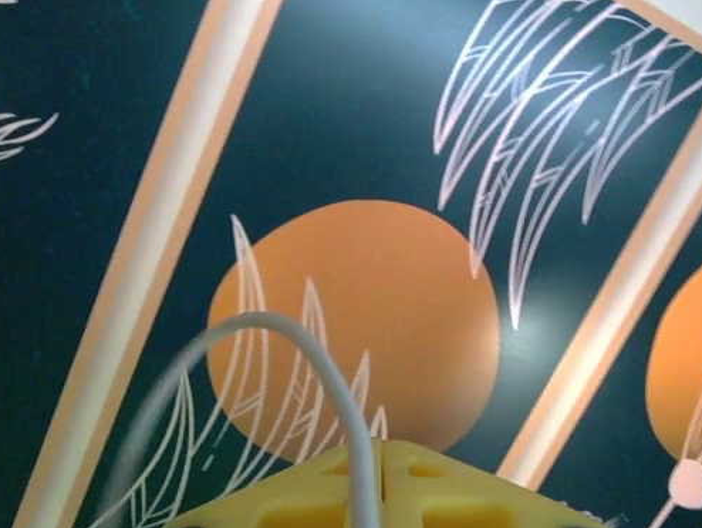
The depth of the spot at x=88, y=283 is 40.1 cm.
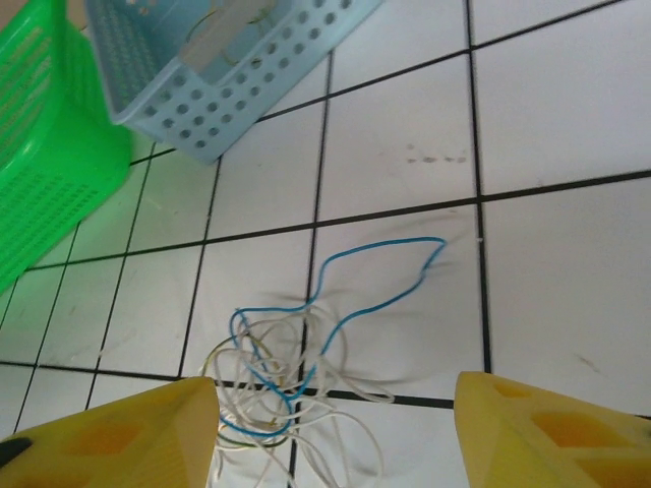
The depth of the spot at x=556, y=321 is 17.1 cm.
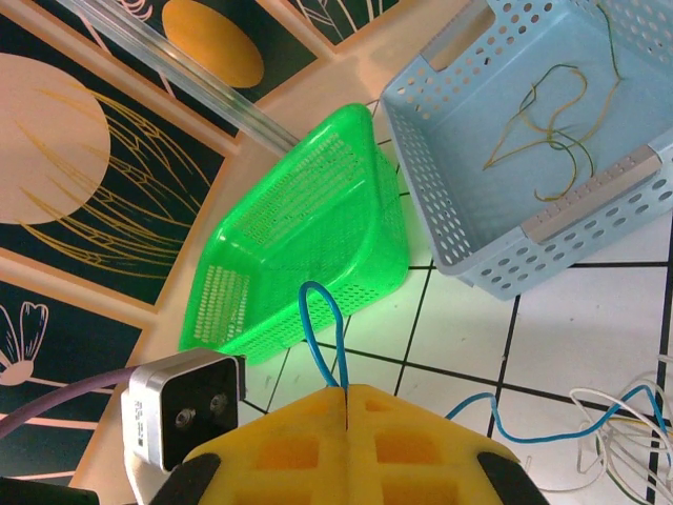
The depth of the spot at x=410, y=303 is 42.4 cm.
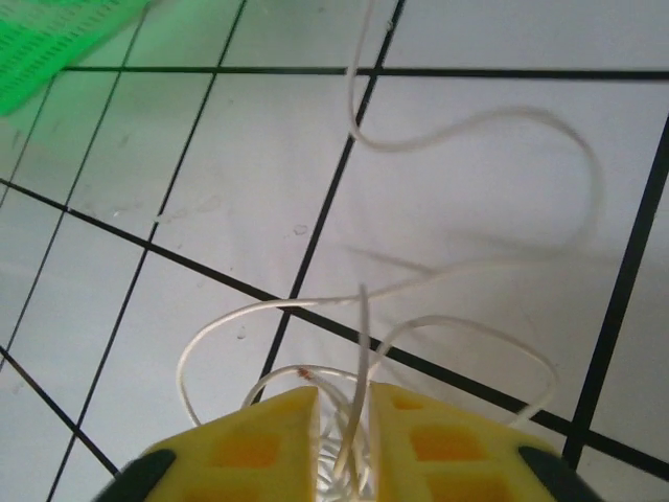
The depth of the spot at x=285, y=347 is 15.6 cm.
